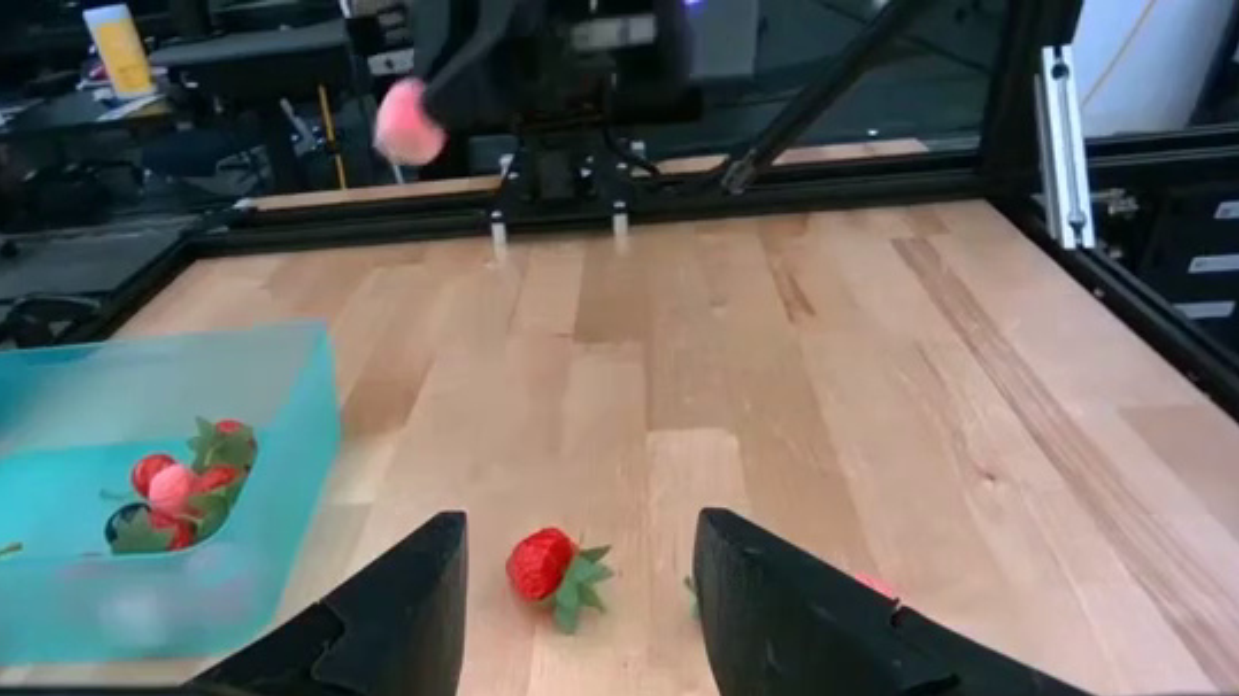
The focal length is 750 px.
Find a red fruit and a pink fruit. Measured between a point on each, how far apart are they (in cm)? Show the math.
Red fruit: at (548, 566), depth ≈ 30.6 cm
Pink fruit: at (403, 132), depth ≈ 32.8 cm
Gap across the image ≈ 19.7 cm
Depth gap = 32.8 - 30.6 = 2.2 cm
Total distance = √(gap across the image² + depth gap²) = √(19.7² + 2.2²) = 19.8 cm
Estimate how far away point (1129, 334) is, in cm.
42.8
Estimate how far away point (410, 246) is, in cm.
69.0
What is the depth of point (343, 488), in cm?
40.4
